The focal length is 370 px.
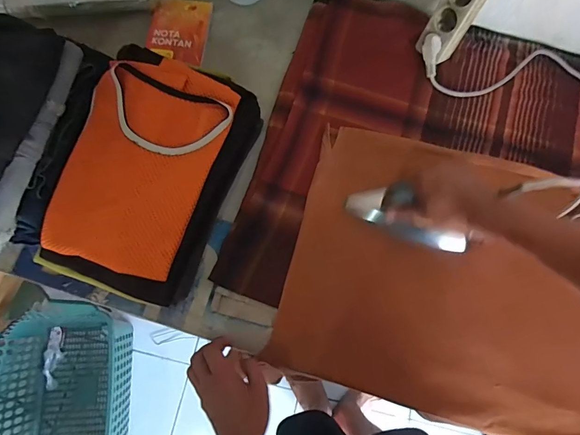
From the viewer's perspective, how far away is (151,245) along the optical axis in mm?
490

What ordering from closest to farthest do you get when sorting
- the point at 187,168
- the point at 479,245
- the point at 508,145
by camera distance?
the point at 187,168, the point at 479,245, the point at 508,145

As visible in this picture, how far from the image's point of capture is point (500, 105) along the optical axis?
2.122 feet

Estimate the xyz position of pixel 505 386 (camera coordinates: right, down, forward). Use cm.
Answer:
(31.5, 24.6, 53.7)

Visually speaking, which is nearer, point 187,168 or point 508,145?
point 187,168

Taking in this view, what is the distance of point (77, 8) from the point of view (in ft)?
2.204

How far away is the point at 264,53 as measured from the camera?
675mm

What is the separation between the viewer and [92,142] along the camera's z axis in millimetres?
500

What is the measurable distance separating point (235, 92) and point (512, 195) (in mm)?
399

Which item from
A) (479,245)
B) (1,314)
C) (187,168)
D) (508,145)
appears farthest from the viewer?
(1,314)

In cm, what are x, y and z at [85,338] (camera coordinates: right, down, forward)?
(-72.9, 43.3, 132.6)

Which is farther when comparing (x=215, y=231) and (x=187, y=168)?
(x=215, y=231)

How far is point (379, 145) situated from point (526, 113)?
278 mm

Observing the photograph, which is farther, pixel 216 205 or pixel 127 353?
pixel 127 353

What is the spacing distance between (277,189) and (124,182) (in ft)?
0.751

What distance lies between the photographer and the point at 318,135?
0.630 meters

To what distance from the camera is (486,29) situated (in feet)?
2.215

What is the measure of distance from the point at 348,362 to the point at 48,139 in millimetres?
540

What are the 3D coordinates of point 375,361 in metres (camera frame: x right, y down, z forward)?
(0.132, 0.221, 0.568)

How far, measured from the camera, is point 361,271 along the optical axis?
0.593 meters

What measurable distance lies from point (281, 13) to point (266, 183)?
343 millimetres

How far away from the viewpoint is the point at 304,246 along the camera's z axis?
0.592 meters

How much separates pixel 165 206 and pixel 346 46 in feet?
1.423
